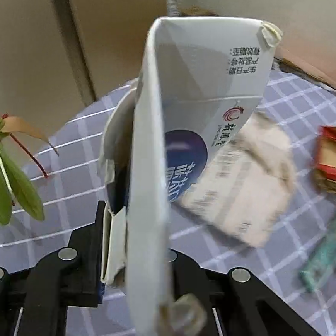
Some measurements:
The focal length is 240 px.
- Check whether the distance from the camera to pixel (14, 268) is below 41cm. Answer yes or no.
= yes
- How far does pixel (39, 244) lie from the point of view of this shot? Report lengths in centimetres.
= 18.1
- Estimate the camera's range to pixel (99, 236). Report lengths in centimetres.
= 9.0
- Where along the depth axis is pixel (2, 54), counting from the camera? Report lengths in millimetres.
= 539
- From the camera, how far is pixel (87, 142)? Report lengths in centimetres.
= 24.3
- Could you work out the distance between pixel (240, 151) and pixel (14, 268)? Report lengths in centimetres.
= 24.5
